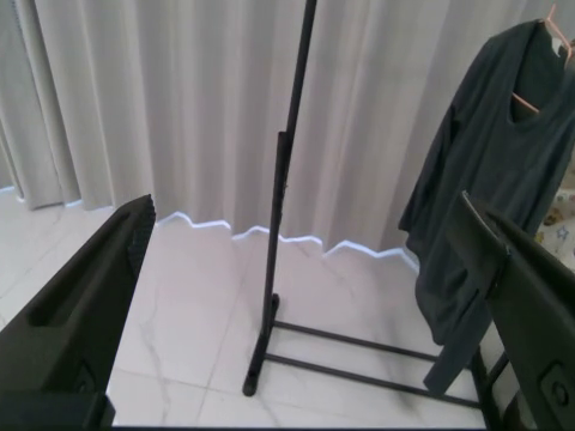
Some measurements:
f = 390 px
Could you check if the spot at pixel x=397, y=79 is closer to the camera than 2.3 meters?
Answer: yep
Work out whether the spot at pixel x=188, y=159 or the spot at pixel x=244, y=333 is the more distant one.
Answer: the spot at pixel x=188, y=159
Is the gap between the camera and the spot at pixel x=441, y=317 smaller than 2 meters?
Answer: yep
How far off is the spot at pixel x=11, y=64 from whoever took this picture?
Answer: about 1.41 meters
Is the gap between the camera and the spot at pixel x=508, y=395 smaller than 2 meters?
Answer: yep
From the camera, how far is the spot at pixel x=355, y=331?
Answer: about 1.39 meters
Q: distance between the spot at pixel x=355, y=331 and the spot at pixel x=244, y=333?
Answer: about 0.39 meters
